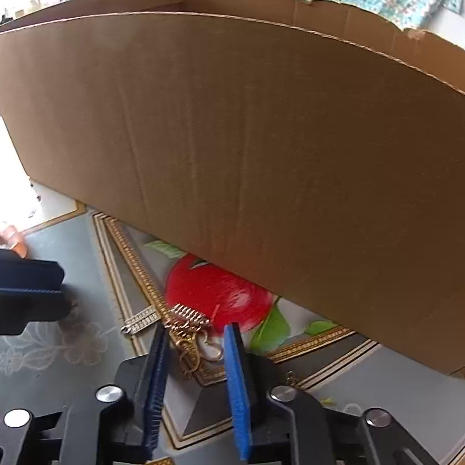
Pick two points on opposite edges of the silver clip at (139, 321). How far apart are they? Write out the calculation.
Real span ~ 1.9 cm
Edge pixels: (121, 333), (156, 312)
Span in the image = sqrt((156 - 121)**2 + (333 - 312)**2) = 41 px
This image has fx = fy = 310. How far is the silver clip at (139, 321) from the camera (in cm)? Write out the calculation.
Distance = focal length * real span / span in the image = 310 * 1.9 / 41 = 14.4 cm
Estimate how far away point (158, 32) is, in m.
0.07
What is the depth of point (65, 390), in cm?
11.6
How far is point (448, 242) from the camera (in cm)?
6.9
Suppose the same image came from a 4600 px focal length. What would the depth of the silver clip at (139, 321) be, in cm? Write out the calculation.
Distance = focal length * real span / span in the image = 4600 * 1.9 / 41 = 213.2 cm
